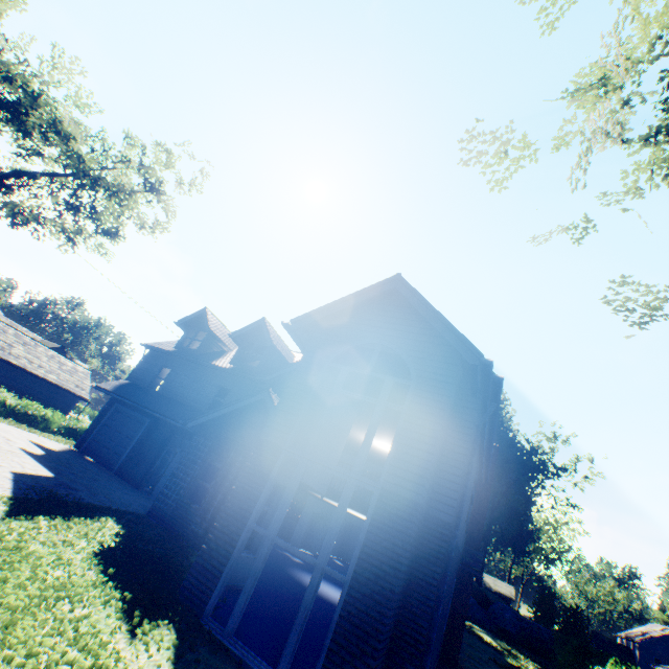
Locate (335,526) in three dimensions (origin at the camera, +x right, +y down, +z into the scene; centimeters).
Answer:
(1, 386, 673)

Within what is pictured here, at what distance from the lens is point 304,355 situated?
375 inches

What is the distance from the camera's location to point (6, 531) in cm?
737

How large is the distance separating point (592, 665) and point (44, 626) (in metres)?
31.1

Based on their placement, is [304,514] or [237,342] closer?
[237,342]

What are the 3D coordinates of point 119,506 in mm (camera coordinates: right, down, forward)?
(-7470, 5980, 11633)

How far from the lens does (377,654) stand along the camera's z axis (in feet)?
17.9

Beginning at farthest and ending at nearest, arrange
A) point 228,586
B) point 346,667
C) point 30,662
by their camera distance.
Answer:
point 228,586
point 346,667
point 30,662

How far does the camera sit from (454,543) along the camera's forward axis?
7.36 metres

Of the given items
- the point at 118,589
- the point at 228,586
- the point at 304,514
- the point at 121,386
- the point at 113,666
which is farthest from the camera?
the point at 304,514

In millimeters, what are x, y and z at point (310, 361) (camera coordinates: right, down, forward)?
(-658, 745, 9352)

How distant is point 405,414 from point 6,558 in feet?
27.3

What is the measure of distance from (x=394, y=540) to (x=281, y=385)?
1136 centimetres

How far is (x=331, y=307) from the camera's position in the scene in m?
9.55

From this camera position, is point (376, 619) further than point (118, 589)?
No

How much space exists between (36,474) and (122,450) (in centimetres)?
723

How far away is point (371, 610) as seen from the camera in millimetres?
5793

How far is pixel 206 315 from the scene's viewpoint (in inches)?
847

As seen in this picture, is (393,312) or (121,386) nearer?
(393,312)

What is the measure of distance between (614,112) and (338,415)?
11.1m

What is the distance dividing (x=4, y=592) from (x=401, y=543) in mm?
6725

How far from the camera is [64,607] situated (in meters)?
5.82

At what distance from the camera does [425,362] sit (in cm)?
821
